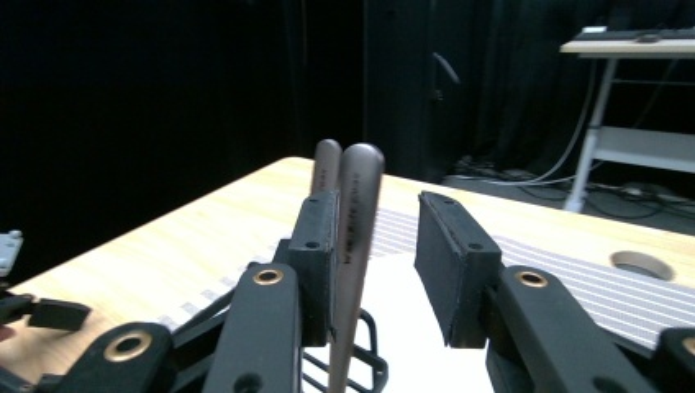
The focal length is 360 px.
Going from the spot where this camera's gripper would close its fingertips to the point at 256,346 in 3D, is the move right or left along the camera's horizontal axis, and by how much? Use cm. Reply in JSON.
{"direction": "left", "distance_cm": 2.2}

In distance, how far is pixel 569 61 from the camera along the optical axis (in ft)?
5.318

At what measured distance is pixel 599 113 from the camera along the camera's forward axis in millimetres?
1420

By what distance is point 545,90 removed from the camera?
68.00 inches

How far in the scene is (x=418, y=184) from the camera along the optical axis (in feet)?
1.785

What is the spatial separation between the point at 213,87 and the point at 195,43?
0.501 ft

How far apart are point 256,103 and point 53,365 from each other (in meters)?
1.252

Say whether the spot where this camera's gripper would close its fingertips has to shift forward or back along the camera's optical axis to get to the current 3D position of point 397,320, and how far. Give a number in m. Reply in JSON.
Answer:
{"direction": "forward", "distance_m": 0.193}

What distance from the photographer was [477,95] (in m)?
1.933

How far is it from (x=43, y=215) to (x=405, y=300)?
1.027 metres

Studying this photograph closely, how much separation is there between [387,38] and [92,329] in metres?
1.405

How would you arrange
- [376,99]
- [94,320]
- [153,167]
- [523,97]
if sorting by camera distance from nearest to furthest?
1. [94,320]
2. [153,167]
3. [376,99]
4. [523,97]

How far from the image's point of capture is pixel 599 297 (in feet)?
1.034

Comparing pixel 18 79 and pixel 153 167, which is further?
pixel 153 167

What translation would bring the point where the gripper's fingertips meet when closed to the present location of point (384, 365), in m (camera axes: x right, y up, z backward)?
(0.004, -0.050, -0.005)

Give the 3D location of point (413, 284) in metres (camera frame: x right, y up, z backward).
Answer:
(0.064, -0.085, -0.342)

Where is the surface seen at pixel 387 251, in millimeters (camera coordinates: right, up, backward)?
(45, -61, -398)

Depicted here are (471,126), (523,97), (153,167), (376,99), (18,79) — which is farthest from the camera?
(471,126)

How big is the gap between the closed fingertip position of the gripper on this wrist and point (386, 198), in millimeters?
399

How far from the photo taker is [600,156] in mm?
1488

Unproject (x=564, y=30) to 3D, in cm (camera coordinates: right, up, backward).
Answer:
(98.3, 75.1, -159.6)

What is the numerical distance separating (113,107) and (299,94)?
2.215 feet

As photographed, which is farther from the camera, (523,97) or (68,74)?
(523,97)

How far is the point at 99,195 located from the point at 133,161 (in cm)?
13.6

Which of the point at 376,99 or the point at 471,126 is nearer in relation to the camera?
the point at 376,99

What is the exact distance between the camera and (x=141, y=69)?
3.417 ft

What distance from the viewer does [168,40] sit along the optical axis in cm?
108.8
